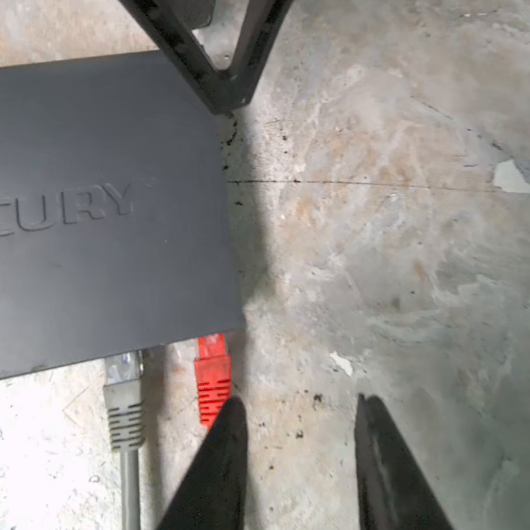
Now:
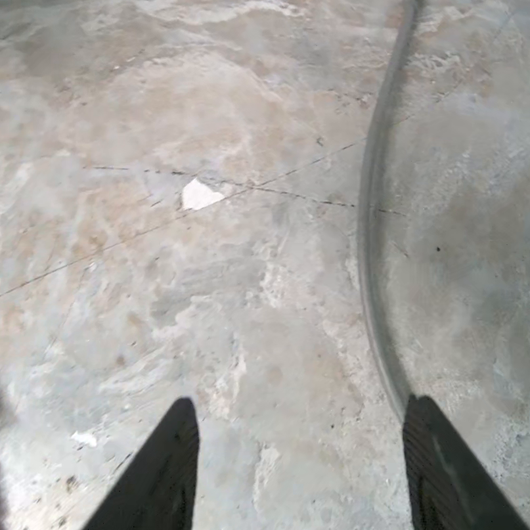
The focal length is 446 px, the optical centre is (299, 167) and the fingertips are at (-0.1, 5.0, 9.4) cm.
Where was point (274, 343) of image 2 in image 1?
out of view
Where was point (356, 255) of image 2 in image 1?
out of view
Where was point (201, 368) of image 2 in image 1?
[468, 349]
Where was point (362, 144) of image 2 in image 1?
out of view
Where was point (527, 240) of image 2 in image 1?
out of view
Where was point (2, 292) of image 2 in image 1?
[303, 179]
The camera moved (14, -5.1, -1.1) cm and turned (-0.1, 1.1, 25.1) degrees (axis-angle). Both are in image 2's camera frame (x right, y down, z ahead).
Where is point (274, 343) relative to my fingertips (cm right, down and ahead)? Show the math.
In image 1: out of view, so can't triangulate
Depth by eye ~ 21.1 cm
Right of the camera ~ -1.2 cm
Down from the camera ~ 7.8 cm
From the fingertips = (right, down, depth) - fingertips = (-1.2, 7.8, 21.1) - (-0.1, 5.0, 9.4) = (-1.1, 2.8, 11.7) cm
Between the fingers? no
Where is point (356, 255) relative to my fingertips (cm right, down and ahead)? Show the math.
In image 1: out of view, so can't triangulate
Depth by eye ~ 22.3 cm
Right of the camera ~ 2.8 cm
Down from the camera ~ 4.1 cm
From the fingertips = (right, down, depth) - fingertips = (2.8, 4.1, 22.3) - (-0.1, 5.0, 9.4) = (2.9, -0.9, 12.9) cm
Between the fingers? no
